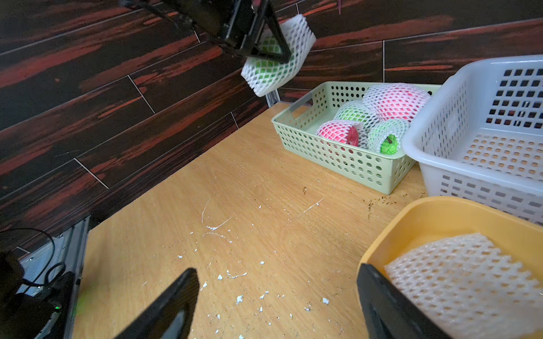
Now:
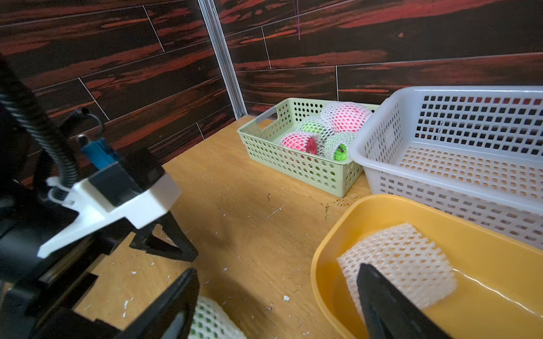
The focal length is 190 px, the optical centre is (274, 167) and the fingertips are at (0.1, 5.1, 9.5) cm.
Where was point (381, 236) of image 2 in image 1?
[443, 247]
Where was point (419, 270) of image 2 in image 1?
[497, 295]
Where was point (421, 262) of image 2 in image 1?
[501, 286]
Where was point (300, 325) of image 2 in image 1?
[341, 332]
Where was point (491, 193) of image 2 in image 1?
out of view
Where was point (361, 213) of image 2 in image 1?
[416, 217]
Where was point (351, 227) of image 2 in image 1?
[404, 232]
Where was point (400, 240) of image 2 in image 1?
[470, 255]
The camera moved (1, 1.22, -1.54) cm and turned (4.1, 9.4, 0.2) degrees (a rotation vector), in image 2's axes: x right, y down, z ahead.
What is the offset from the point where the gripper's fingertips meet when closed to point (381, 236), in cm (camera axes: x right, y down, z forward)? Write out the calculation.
In image 1: (443, 247)
Lens distortion: small
Without the rotation = (443, 247) rotated by (-4.1, -9.4, -0.2) degrees = (398, 252)
Shift in x = 398 − 381 = 17 px
Pixels from centre = 398 − 274 = 124 px
Depth = (focal length × move right − pixels from centre × move ahead) ÷ shift = (190 × 1 − 124 × (-1.54)) ÷ 17 = (190 − (-190.96)) ÷ 17 = 380.96 ÷ 17 = 22.4 cm
Right of the camera ≈ 12.6 cm
Down from the camera ≈ 7.6 cm
Offset = (right, down, depth) − fingertips = (12.6, 7.6, 22.4) − (0.1, 5.1, 9.5) = (12.5, 2.5, 12.9) cm
If I closed now, would that point be between the fingertips? no
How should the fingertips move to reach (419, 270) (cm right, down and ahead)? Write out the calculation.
In image 1: (497, 295)
Lens distortion: small
Without the rotation = (497, 295) rotated by (-4.1, -9.4, -0.2) degrees = (443, 293)
Shift in x = 443 − 419 = 24 px
Pixels from centre = 443 − 274 = 169 px
Depth = (focal length × move right − pixels from centre × move ahead) ÷ shift = (190 × 1 − 169 × (-1.54)) ÷ 24 = (190 − (-260.26)) ÷ 24 = 450.26 ÷ 24 = 18.8 cm
Right of the camera ≈ 14.3 cm
Down from the camera ≈ 9.5 cm
Offset = (right, down, depth) − fingertips = (14.3, 9.5, 18.8) − (0.1, 5.1, 9.5) = (14.2, 4.4, 9.3) cm
If I closed now, would that point be between the fingertips? no
